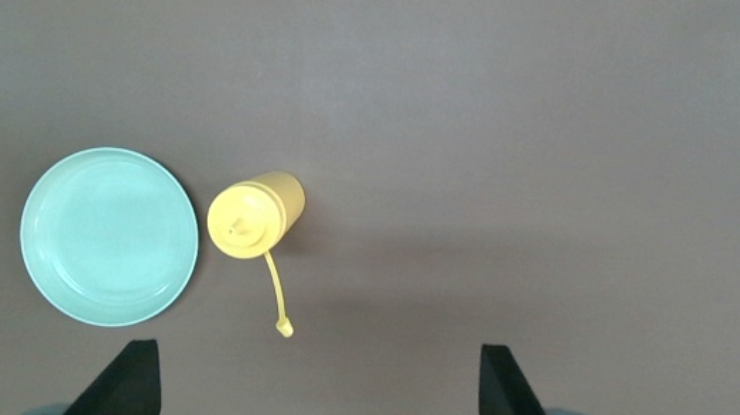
> How wide should I open the fingers to get around the mint-green plate in millimeters? Roughly is fine.
Approximately 195 millimeters
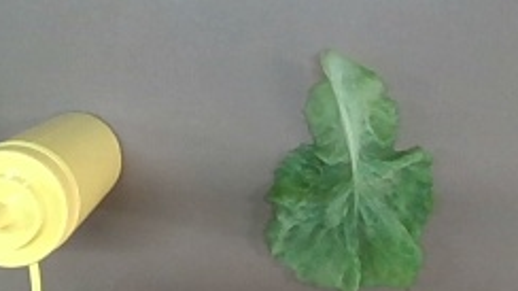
> How wide should I open the fingers to get around the green lettuce leaf in millimeters? Roughly is fine.
Approximately 108 millimeters
